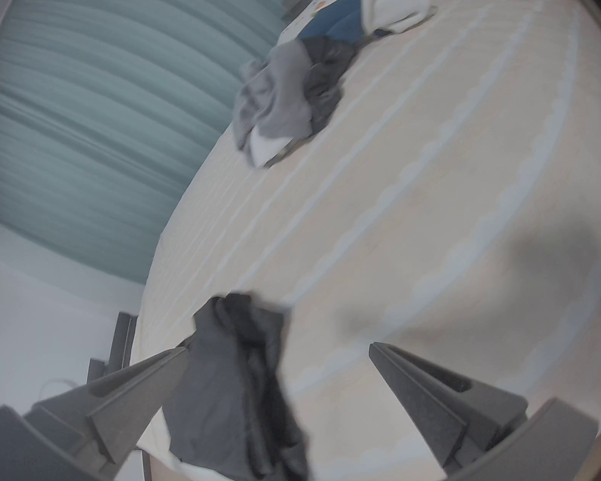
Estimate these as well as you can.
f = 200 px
- Is pixel (273, 275) more distant from the camera than 9 centimetres? True or false?
- true
- How far does the camera sit from pixel (272, 244)?
- about 25 centimetres
- is pixel (376, 185) behind pixel (354, 127) depth-wise
True or false?
- false
